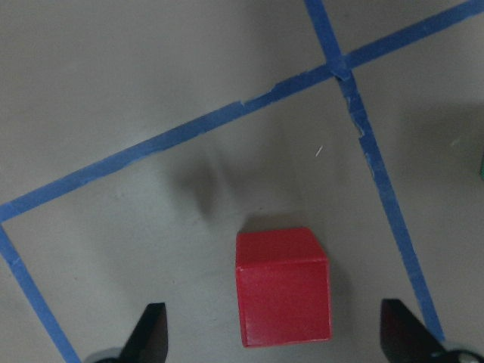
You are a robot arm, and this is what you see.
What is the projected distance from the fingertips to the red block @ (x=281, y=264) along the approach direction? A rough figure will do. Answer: 3 centimetres.
